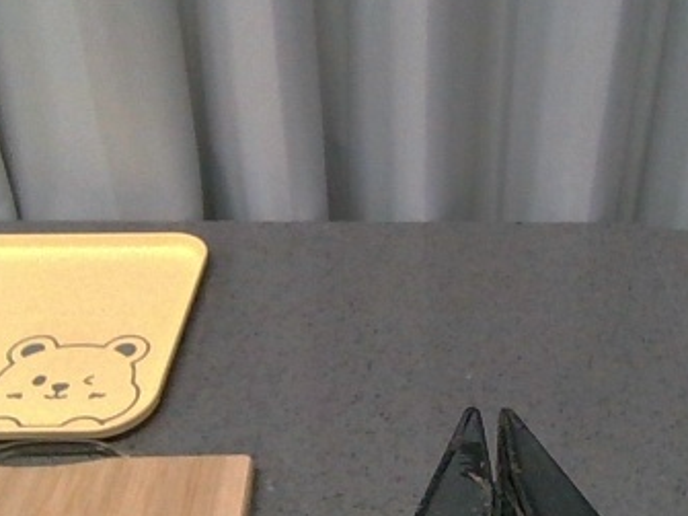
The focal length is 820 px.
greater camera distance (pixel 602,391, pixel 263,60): Pixel 263,60.
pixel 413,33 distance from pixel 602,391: 31cm.
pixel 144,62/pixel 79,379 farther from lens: Pixel 144,62.
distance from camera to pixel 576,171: 70cm.
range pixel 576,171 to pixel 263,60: 28cm.
